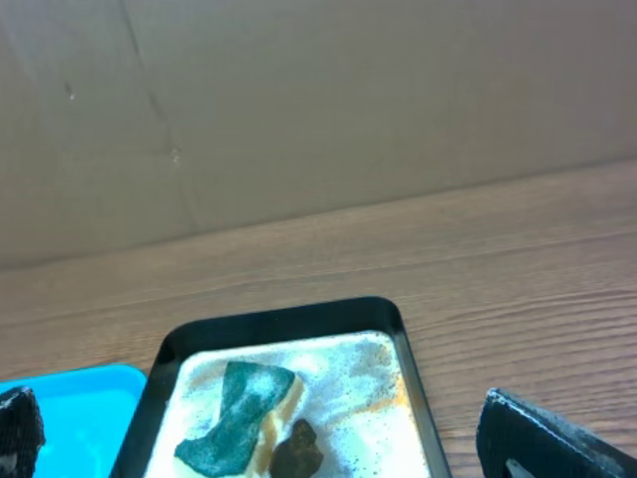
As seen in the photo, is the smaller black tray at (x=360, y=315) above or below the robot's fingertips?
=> above
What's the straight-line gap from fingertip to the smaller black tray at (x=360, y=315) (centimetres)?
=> 28.3
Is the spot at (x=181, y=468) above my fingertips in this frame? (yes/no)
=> no
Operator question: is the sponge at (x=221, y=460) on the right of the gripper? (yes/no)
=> no
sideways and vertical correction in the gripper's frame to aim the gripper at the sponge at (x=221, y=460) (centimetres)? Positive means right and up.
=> [-2.1, -15.2]
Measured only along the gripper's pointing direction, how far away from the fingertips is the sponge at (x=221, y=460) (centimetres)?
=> 11.7
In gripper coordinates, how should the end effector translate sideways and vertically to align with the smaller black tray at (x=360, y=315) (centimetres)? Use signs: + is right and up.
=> [8.1, -13.1]
